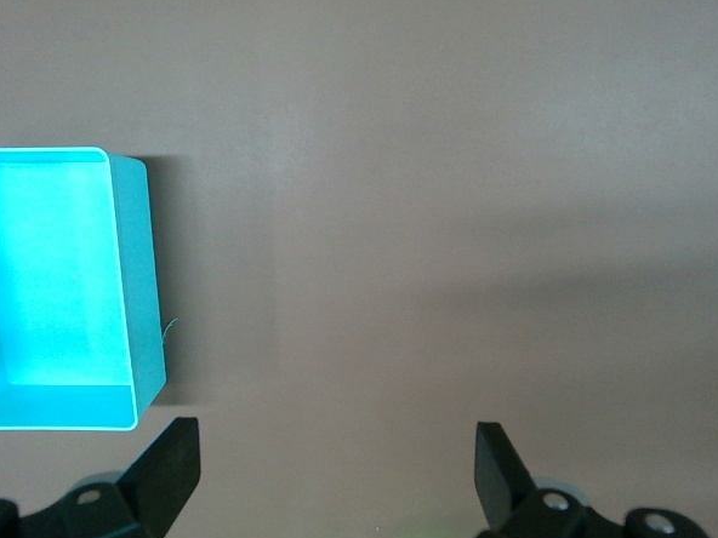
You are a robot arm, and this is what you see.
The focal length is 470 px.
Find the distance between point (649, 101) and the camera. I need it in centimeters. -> ~55.3cm
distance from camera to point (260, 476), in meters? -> ~0.667m
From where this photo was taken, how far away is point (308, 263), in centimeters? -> ~60.6cm
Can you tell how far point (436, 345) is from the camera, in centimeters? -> ~62.0cm
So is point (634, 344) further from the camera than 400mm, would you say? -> yep
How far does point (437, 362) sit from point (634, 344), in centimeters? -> ~26.2cm
